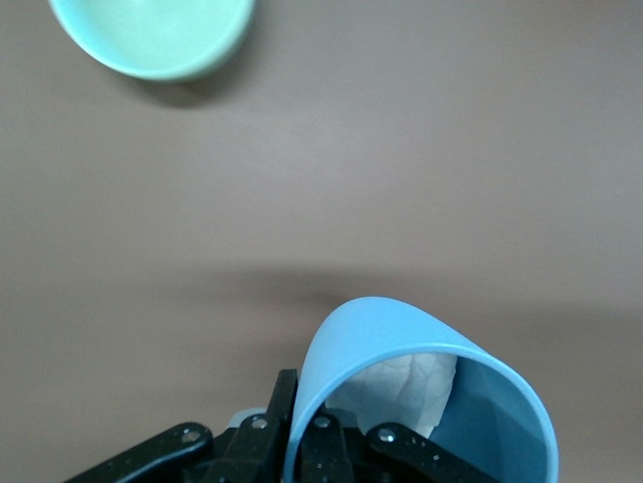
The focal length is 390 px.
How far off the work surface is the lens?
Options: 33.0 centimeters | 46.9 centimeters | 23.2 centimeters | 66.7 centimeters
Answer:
33.0 centimeters
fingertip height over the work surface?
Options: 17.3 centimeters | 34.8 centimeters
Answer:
17.3 centimeters
